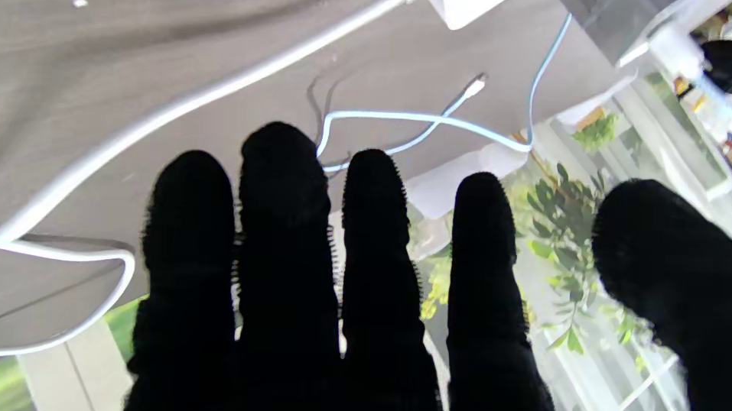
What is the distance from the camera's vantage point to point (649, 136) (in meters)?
0.903

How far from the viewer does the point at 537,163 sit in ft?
2.563

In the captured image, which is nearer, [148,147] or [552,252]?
[148,147]

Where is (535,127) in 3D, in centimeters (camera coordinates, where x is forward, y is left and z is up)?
(80.6, -32.5, 15.1)

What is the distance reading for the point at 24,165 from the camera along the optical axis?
16.9cm

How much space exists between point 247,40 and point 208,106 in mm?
43

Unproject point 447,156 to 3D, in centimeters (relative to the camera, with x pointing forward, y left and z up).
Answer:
(63.8, -12.3, 7.6)

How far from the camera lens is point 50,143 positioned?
0.165 meters

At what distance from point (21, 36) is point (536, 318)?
71.8cm

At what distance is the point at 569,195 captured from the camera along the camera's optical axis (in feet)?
2.578

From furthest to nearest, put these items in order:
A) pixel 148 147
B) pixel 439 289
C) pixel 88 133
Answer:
1. pixel 439 289
2. pixel 148 147
3. pixel 88 133

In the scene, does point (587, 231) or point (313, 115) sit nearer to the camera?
point (313, 115)

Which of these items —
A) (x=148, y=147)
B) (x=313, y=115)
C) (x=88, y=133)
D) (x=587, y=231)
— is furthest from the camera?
(x=587, y=231)

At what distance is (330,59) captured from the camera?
21.8 cm

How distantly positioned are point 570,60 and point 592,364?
0.494 metres

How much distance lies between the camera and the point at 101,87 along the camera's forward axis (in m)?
0.152

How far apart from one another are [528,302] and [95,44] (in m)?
0.688

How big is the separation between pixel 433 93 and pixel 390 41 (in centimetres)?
12.4

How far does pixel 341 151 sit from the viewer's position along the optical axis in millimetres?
363

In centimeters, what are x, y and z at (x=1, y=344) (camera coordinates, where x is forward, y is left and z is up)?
(34.1, 30.2, -11.5)

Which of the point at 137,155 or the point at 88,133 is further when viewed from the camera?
the point at 137,155

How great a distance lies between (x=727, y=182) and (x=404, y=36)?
3.489 feet

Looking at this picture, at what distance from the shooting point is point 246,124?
0.234 m
